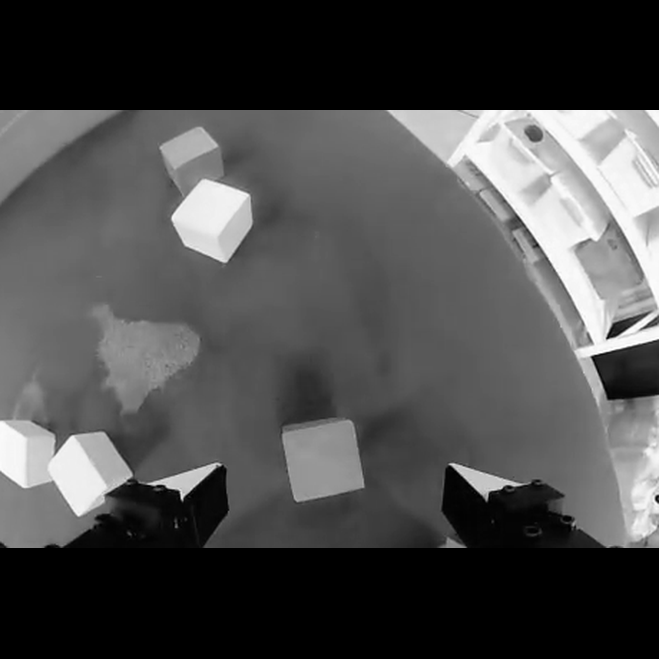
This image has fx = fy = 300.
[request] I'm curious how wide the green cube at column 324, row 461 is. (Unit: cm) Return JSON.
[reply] {"answer_cm": 3.0}
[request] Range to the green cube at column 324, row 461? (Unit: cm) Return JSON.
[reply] {"answer_cm": 11.7}
